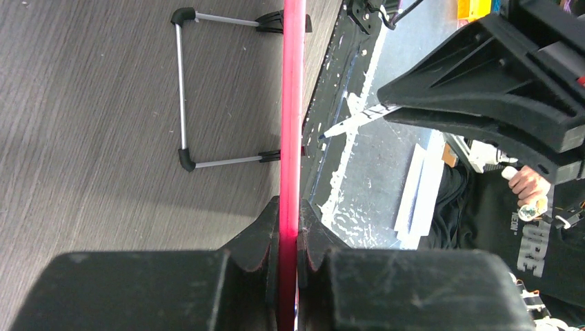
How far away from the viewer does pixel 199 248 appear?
1.117ft

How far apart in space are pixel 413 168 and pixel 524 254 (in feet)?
2.032

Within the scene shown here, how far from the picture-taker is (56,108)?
0.230 m

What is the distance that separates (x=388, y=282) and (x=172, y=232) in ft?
1.046

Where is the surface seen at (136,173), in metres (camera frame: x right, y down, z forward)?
(-0.147, 0.005, 0.279)

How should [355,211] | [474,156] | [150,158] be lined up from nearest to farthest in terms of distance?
[150,158], [355,211], [474,156]

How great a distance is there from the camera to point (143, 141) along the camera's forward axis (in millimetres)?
279

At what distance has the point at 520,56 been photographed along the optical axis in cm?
16.4

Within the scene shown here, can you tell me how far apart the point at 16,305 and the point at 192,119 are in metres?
0.210

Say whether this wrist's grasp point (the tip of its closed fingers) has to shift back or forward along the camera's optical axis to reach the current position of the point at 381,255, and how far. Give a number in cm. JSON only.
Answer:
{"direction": "back", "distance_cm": 11.6}

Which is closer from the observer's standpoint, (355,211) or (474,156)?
(355,211)

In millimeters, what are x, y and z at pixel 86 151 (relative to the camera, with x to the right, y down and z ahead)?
(-173, -14, 248)

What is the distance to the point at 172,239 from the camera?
315mm

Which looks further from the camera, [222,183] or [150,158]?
[222,183]

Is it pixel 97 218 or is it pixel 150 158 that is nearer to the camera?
pixel 97 218

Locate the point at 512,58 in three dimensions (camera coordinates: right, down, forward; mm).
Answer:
(127, -63, 170)

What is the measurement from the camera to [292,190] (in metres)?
0.094

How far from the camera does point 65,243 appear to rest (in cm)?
24.8

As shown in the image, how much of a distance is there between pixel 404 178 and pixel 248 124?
0.471 meters

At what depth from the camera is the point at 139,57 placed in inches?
10.43

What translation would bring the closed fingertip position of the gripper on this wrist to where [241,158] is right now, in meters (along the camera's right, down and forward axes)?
(-0.059, -0.029, 0.211)

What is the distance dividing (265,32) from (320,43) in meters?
0.105

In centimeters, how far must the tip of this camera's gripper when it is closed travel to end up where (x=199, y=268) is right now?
11.7

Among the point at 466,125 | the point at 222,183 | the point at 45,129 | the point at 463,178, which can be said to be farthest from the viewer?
the point at 463,178

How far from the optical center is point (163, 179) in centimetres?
29.9

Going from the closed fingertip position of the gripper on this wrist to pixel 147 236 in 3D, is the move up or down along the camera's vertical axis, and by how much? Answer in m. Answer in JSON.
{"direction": "down", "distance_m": 0.052}

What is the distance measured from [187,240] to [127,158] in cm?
11.0
